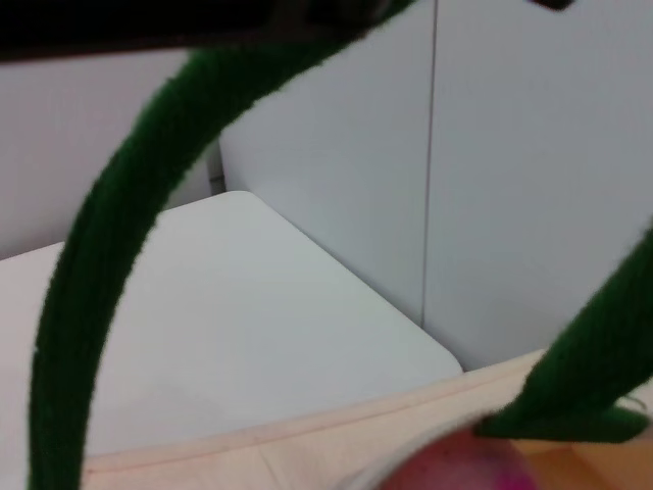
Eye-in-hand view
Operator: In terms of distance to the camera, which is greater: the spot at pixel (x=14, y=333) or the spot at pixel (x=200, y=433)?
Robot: the spot at pixel (x=14, y=333)
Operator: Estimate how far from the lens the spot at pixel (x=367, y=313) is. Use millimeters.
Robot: about 515 millimetres
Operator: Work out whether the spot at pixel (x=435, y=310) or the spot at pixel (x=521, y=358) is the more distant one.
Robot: the spot at pixel (x=435, y=310)
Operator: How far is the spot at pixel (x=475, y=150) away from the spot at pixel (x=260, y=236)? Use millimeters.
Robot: about 298 millimetres
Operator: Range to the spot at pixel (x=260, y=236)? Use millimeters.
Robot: about 636 millimetres
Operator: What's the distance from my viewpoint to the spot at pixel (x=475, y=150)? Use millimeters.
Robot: about 394 millimetres
